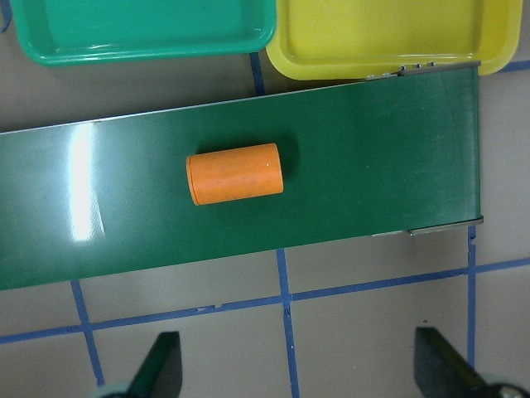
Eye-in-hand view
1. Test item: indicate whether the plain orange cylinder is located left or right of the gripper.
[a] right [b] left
b
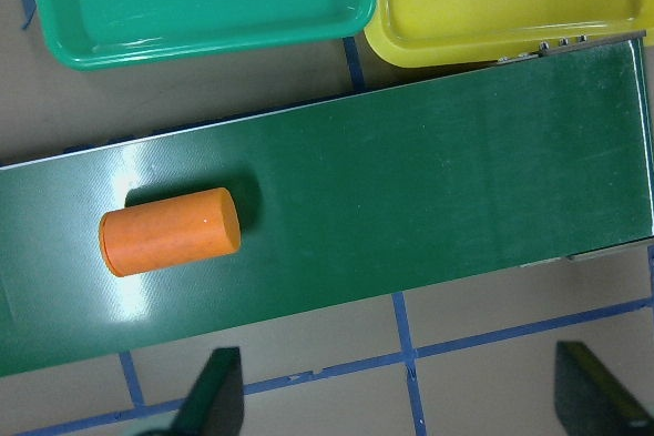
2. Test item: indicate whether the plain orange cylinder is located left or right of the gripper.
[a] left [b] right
a
